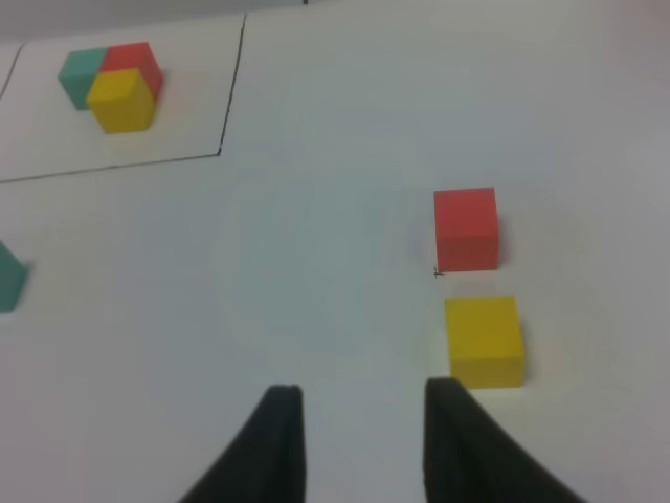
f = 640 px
Prompt: To start with the leftmost of the two items in the image, which should the arm pick up, the teal cube at (77, 73) or the red block at (466, 214)?
Response: the teal cube

Prompt: After mirroring the image horizontally, which of the two has the smaller x coordinate, the yellow cube at (487, 355) or the teal cube at (77, 73)?
Response: the yellow cube

Prompt: If I tell someone standing where the camera is to look right of the teal block at (13, 271) to find the yellow cube at (487, 355), is that correct advice?
Response: yes

Prompt: From the camera's view, the teal block at (13, 271) is not on which side of the red block at (466, 214): right or left?
Response: right

